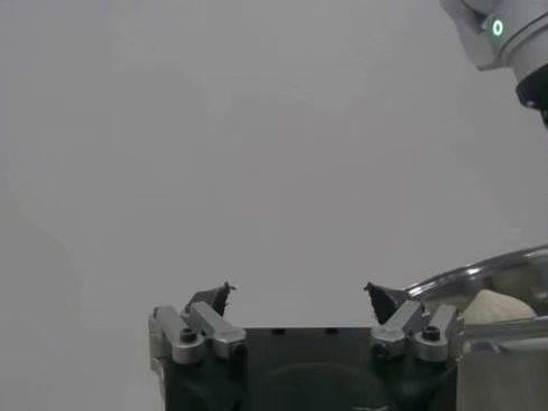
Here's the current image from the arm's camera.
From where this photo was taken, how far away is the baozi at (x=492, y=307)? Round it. 0.36 meters
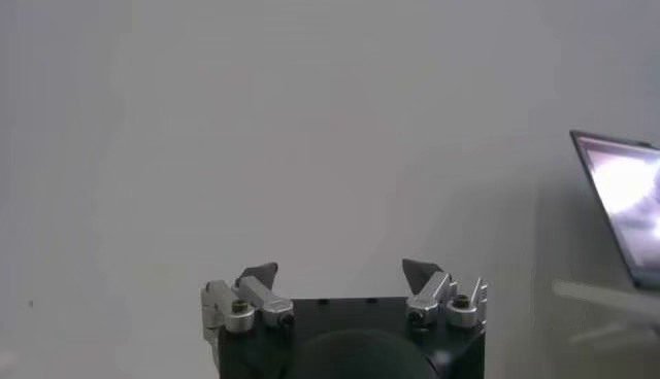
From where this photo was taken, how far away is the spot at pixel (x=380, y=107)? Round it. 0.57 meters
